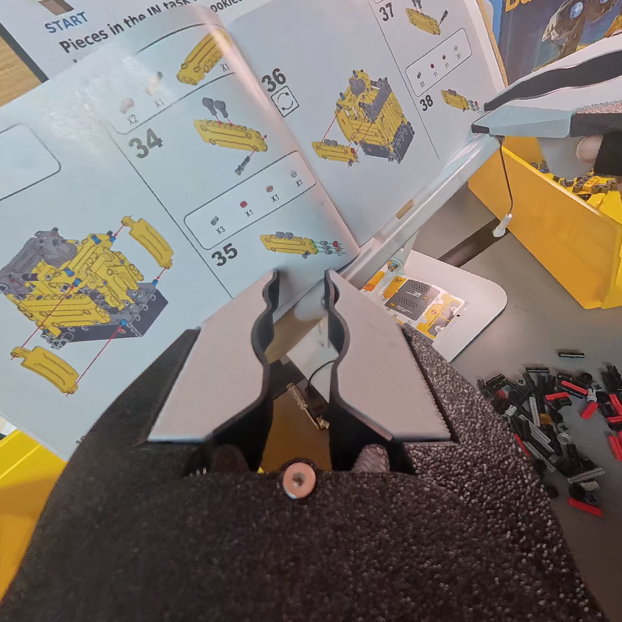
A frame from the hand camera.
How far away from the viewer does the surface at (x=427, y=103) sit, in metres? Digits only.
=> 0.184
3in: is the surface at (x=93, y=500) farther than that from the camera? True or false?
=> false
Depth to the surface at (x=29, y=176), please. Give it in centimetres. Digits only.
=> 10.3
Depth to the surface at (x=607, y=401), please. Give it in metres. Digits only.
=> 0.223
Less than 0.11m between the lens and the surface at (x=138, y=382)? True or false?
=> true
